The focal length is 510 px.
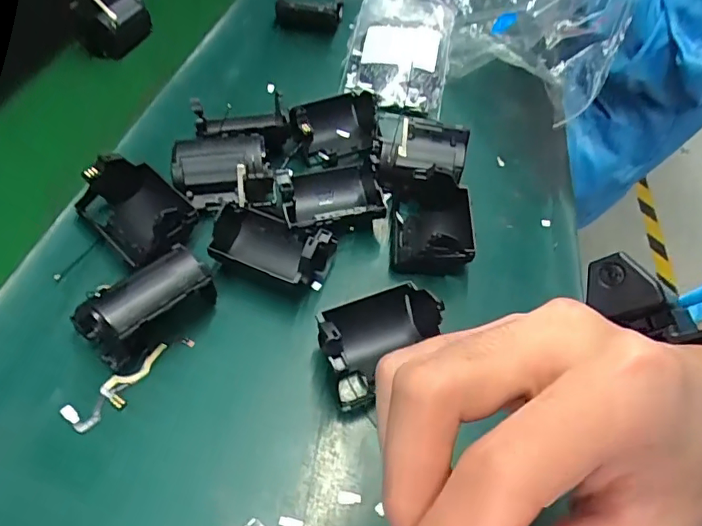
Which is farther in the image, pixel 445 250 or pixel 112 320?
pixel 445 250

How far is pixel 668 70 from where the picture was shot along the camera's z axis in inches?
27.64

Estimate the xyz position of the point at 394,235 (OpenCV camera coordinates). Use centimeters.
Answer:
(3.0, -1.9, 36.2)

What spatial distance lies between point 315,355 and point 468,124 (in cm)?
27.4

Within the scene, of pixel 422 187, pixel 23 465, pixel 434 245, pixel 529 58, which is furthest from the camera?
pixel 529 58

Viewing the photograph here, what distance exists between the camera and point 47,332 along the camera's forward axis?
0.29 m

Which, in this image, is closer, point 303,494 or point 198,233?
point 303,494

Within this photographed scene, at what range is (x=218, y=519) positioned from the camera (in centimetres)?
25.1

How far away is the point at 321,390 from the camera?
0.30 m

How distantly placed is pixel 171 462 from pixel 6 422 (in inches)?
3.41

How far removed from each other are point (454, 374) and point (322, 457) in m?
0.16

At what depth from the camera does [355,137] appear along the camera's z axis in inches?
17.25

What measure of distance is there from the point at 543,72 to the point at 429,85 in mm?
122

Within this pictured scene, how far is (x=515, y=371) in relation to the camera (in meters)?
0.14

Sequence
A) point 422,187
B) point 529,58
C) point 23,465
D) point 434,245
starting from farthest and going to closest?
point 529,58, point 422,187, point 434,245, point 23,465

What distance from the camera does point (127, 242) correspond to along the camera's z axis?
337 mm

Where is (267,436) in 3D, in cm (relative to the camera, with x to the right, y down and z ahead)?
(-4.5, 9.4, 27.9)

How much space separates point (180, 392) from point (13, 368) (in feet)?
0.29

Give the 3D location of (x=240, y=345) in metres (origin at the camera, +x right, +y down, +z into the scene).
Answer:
(-0.068, 0.051, 0.316)

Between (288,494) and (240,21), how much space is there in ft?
1.48

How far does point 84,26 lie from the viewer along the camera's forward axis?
480 millimetres

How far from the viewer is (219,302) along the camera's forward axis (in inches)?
12.94

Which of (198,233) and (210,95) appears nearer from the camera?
(198,233)
